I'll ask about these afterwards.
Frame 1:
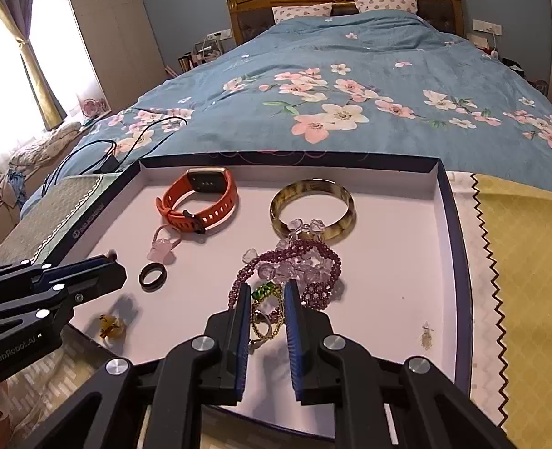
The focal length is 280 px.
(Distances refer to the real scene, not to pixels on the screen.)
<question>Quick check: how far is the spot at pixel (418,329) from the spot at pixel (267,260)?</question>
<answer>9.3 cm.</answer>
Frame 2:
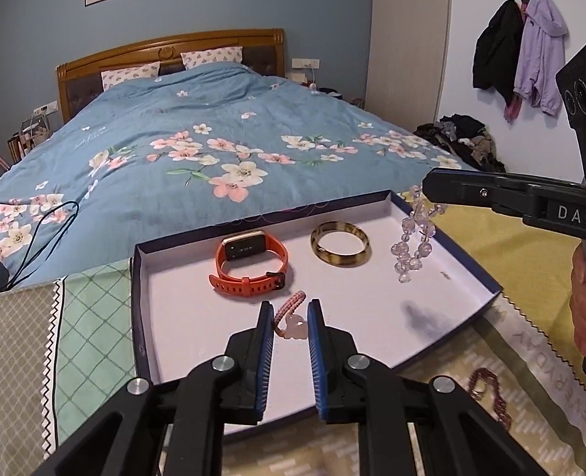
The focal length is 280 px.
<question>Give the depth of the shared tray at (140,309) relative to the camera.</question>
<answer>19.2 cm.</answer>
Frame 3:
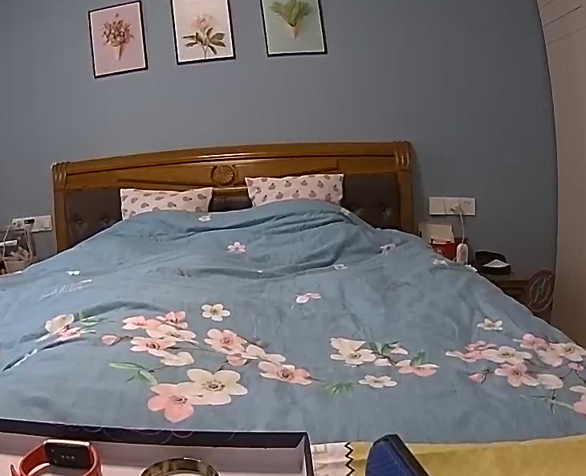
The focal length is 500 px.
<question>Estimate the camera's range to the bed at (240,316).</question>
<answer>101.3 cm.</answer>
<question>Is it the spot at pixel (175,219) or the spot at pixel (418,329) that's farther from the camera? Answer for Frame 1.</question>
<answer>The spot at pixel (175,219).</answer>
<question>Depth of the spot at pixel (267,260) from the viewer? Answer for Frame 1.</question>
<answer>15.6 cm.</answer>
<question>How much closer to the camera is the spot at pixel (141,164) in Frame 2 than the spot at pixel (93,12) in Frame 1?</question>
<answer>92.9 cm.</answer>
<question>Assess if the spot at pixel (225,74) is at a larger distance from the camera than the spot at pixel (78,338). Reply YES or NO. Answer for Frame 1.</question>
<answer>YES.</answer>
